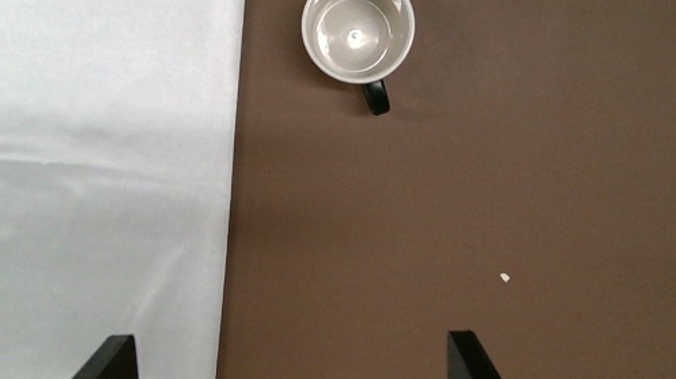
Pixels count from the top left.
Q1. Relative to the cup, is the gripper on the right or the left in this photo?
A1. left

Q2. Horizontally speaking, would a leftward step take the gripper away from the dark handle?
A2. yes

